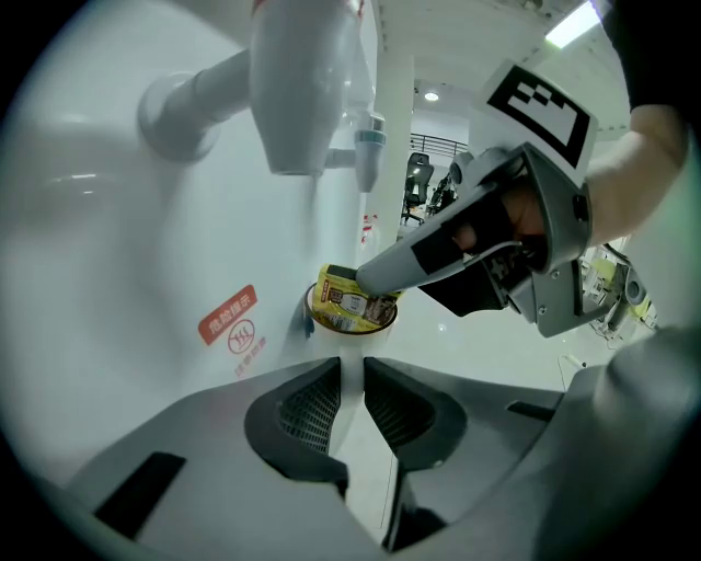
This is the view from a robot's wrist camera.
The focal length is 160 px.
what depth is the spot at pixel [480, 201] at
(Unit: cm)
About 6.4 centimetres from the camera.

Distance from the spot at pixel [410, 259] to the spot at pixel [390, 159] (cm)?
I get 128.0 centimetres.

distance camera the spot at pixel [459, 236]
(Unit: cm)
It's about 7.4 centimetres away.

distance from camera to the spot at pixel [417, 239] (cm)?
Maybe 8.8 centimetres.

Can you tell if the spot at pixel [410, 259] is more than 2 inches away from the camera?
yes

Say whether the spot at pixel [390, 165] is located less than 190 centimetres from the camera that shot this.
yes

